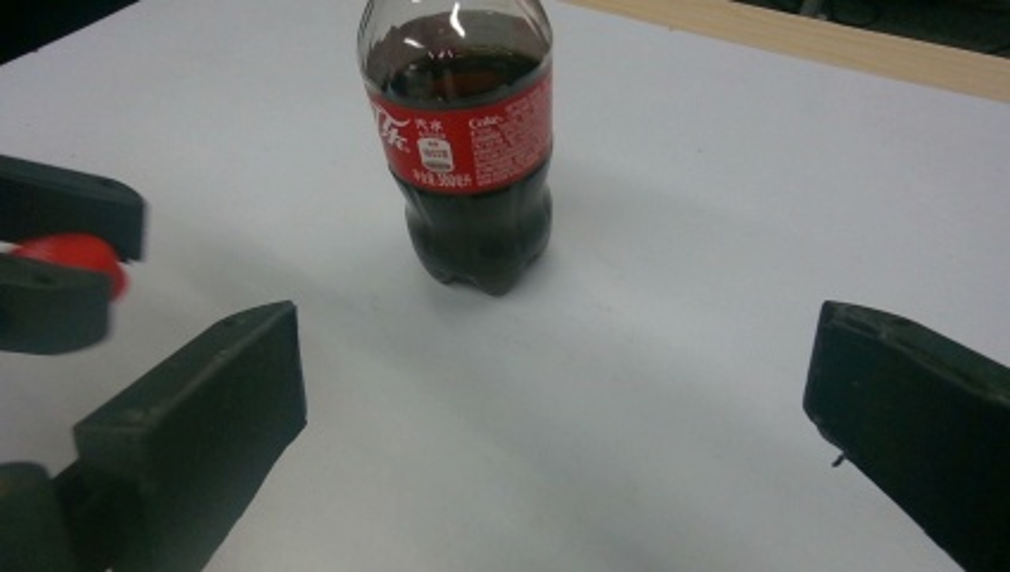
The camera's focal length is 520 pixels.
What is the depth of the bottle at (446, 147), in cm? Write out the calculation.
True size: about 5.6 cm
Edge pixels: (384, 147), (551, 147)
Size in pixels = 551 - 384 = 167 px
Distance = focal length * true size / size in pixels = 520 * 5.6 / 167 = 17.4 cm
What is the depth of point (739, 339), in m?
0.21
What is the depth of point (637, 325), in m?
0.22
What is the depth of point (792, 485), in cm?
17.6
